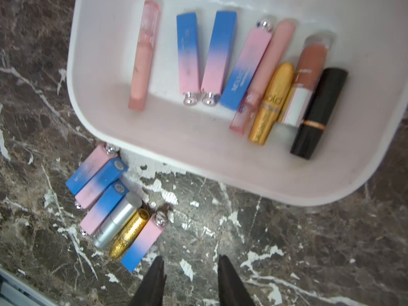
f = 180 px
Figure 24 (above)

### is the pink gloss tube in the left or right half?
Right.

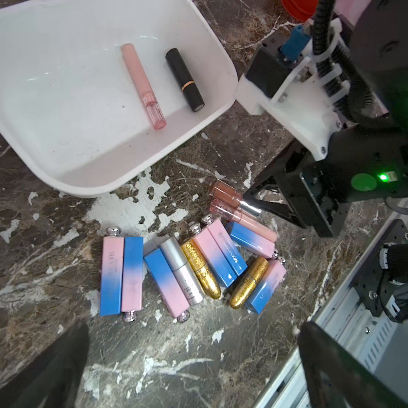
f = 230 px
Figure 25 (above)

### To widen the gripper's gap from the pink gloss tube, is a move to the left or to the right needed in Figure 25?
Right.

